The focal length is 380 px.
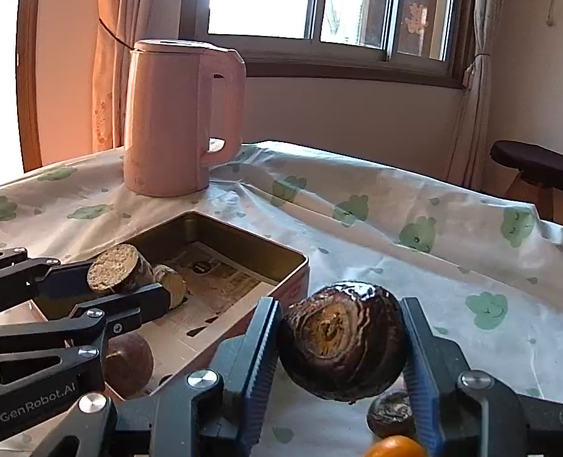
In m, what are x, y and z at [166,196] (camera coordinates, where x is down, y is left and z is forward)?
(-0.044, 0.168, 0.525)

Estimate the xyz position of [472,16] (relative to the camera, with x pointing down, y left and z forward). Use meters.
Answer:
(-1.334, -1.152, 1.841)

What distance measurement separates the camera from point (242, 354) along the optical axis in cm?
9.0

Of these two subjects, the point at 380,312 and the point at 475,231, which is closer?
the point at 380,312

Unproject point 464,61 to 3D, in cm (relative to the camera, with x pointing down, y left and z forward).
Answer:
(-106.5, -113.8, 200.8)

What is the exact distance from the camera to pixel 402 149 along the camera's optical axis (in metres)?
1.984

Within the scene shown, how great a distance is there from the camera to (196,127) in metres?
0.506

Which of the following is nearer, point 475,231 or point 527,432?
point 527,432

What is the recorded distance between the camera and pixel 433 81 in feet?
6.294

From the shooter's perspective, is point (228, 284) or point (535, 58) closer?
point (228, 284)

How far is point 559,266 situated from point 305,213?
0.320 meters

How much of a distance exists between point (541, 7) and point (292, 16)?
5.755 feet

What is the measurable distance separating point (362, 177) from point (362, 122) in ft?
4.437

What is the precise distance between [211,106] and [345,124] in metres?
1.266

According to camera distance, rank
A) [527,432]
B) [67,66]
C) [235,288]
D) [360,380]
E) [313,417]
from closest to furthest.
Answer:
[527,432] → [360,380] → [313,417] → [235,288] → [67,66]

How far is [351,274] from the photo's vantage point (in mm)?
374

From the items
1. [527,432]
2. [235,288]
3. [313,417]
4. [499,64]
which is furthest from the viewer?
[499,64]

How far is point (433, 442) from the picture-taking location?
0.205 ft

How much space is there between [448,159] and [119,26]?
6.947 feet

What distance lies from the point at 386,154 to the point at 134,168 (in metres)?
1.639

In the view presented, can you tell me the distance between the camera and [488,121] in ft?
7.333

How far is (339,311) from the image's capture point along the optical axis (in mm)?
103

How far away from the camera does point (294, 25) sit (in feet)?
4.693
